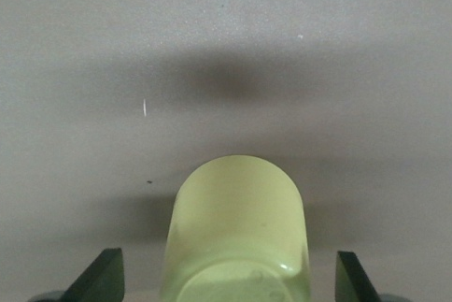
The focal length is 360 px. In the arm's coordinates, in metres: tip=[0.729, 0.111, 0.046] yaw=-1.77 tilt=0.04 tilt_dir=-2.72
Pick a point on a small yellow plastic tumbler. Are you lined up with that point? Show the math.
Small yellow plastic tumbler: at (236, 262)
Spot straight below the gripper: (233, 259)
Error right in the picture: about 0.002 m
Error up in the picture: about 0.019 m
Picture right, in the arm's axes = (cos(yaw), sin(yaw)) = (cos(-1.77), sin(-1.77)) = (-0.198, -0.980)
Picture up, in the arm's axes = (-sin(yaw), cos(yaw)) = (0.980, -0.198)
Move = error right * picture right + error up * picture up = 0.002 * (-0.198, -0.980) + 0.019 * (0.980, -0.198) = (0.018, -0.006) m
Target = tip + move = (0.729, 0.111) + (0.018, -0.006) = (0.747, 0.105) m
Distance to move = sqrt(0.018^2 + (-0.006)^2) = 0.019 m
Lined up (within 0.02 m)? 0.019 < 0.02, so yes
